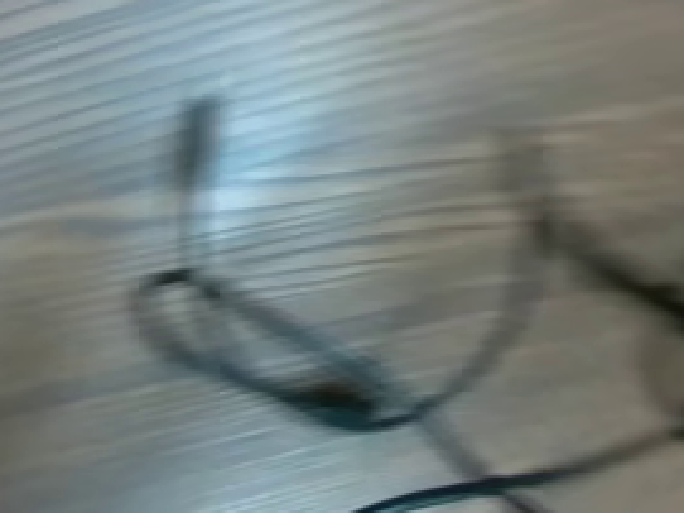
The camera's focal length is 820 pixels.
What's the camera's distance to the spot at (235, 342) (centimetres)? 36.7cm
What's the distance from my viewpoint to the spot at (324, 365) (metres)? 0.377m
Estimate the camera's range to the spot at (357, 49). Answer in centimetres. 37.4cm
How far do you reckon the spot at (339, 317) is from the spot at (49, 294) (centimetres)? 12.5cm
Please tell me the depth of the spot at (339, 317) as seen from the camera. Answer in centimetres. 37.8cm
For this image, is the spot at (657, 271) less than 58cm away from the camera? Yep
